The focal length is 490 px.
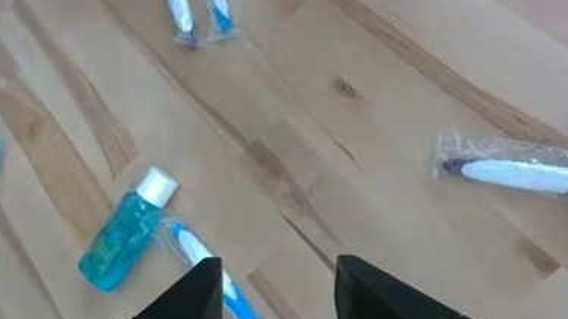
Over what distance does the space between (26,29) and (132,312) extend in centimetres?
28.8

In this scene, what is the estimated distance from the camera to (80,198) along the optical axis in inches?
14.57

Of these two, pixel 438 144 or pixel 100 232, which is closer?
pixel 438 144

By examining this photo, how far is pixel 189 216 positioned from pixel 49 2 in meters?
0.262

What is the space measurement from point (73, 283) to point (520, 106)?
318 mm

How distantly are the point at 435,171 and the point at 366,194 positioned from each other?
40 mm

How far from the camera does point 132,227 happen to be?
32.6 centimetres

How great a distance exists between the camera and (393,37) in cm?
31.8

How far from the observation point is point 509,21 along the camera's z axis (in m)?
0.296

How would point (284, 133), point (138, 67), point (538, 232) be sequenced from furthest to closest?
point (138, 67), point (284, 133), point (538, 232)

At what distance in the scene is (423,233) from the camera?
0.913ft

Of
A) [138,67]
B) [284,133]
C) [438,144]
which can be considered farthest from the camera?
[138,67]

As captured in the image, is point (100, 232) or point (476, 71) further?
point (100, 232)

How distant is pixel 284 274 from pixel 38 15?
337mm

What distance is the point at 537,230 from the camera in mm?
260

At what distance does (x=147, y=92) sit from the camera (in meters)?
0.375

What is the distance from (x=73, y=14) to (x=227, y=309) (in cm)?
29.5

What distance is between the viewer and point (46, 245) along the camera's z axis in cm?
37.0

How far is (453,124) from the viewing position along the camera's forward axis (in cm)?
28.9

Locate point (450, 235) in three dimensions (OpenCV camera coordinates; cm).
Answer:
(9.0, 4.1, 27.3)

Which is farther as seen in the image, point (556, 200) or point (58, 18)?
point (58, 18)

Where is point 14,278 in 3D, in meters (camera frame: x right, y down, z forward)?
(-0.217, 0.096, 0.372)

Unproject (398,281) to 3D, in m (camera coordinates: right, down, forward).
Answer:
(0.021, 0.023, 0.094)
